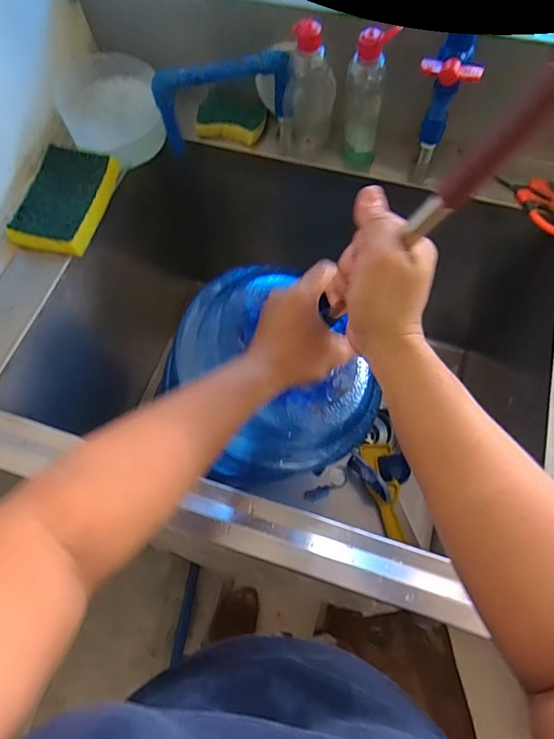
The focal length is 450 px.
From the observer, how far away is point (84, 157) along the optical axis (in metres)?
0.601

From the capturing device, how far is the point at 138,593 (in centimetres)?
111.2

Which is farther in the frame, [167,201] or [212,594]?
[212,594]

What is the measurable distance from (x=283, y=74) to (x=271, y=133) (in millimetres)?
95

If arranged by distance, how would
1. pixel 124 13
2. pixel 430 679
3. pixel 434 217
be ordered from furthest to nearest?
pixel 430 679
pixel 124 13
pixel 434 217

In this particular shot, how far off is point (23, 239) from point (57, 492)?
0.428 metres

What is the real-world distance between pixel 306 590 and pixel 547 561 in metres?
1.103

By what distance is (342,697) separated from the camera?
11.04 inches

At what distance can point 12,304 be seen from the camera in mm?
558

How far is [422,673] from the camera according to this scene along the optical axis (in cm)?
107.4

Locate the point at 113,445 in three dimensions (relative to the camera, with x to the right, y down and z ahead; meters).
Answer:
(-0.109, 0.051, 0.302)

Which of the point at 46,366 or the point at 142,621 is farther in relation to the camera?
the point at 142,621

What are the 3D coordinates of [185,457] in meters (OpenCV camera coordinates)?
(-0.066, 0.063, 0.326)

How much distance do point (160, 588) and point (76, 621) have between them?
3.212 ft

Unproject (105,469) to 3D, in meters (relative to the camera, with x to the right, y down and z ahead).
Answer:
(-0.110, 0.064, 0.291)

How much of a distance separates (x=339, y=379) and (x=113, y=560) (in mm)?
296

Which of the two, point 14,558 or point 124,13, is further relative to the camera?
point 124,13

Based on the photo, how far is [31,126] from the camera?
607mm

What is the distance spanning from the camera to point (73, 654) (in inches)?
39.27

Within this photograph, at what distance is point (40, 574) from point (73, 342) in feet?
1.522

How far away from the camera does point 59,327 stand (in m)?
0.600

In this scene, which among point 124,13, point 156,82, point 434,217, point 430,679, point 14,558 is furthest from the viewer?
point 430,679

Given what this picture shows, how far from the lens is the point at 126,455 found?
0.993 feet
